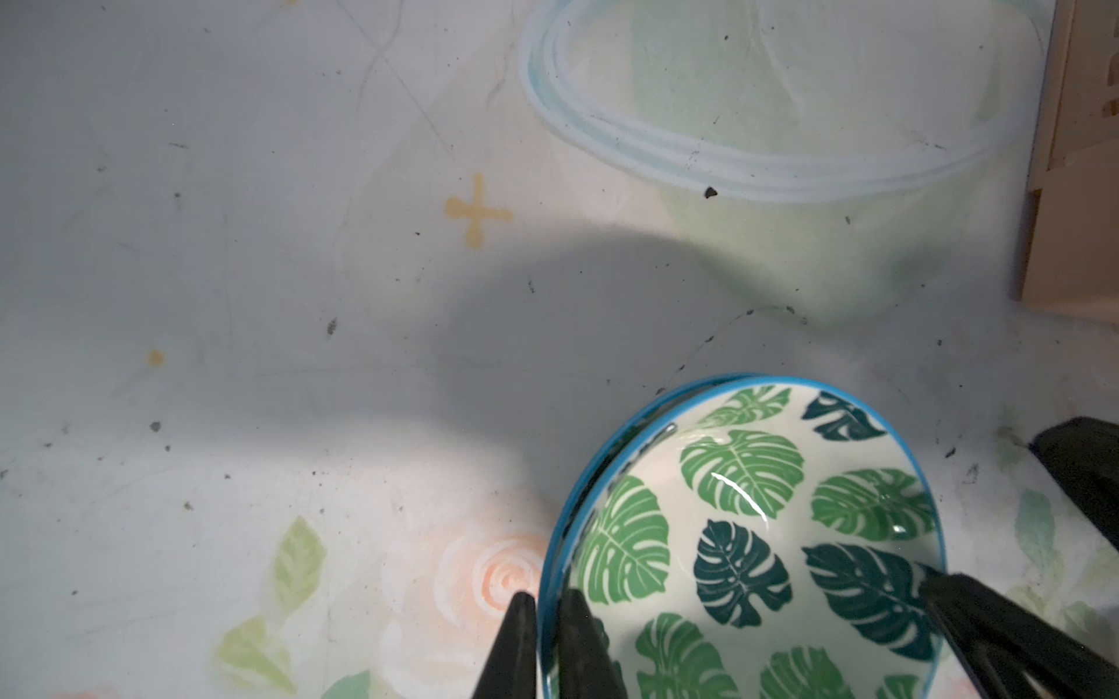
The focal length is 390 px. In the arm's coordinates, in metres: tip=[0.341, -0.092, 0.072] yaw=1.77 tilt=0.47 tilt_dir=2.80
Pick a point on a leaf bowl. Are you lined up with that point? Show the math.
Leaf bowl: pixel (748, 542)
Where the gripper would land: (549, 590)
Gap right in the picture ≈ 0.086 m
Gap up in the picture ≈ -0.014 m, ignoring height (the point only appears above the landing spot because of the viewpoint)
Picture right, in the arm's axes = (cos(yaw), sin(yaw)) = (cos(1.77), sin(1.77)) = (-0.198, 0.980)
Picture up, in the arm's axes = (-sin(yaw), cos(yaw)) = (-0.980, -0.198)
Move = gap right × picture right + gap up × picture up = 0.086 × (-0.198, 0.980) + (-0.014) × (-0.980, -0.198) = (-0.003, 0.087) m
New position = tip + move = (0.341, -0.092) + (-0.003, 0.087) = (0.338, -0.005) m
Distance to move = √((-0.003)² + 0.087²) = 0.087 m
Lined up (within 0.02 m)? 0.087 ≥ 0.02, so no
